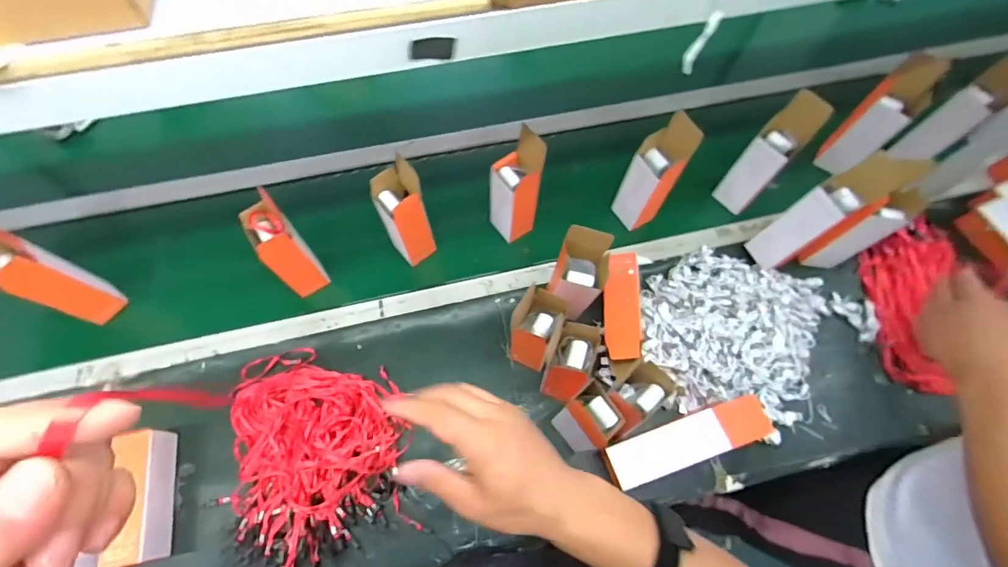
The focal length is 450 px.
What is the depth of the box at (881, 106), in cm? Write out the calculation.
Endpoints: (822, 169), (944, 58)
Real span ~ 31.9 cm
Apparent span = sqrt((944 - 822)**2 + (169 - 58)**2) = 165 px
Distance = focal length * real span / apparent span = 450 * 31.9 / 165 = 87.0 cm
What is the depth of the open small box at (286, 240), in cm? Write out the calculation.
Endpoints: (257, 188), (329, 283)
Real span ~ 19.9 cm
Apparent span = sqrt((329 - 257)**2 + (283 - 188)**2) = 119 px
Distance = focal length * real span / apparent span = 450 * 19.9 / 119 = 75.3 cm
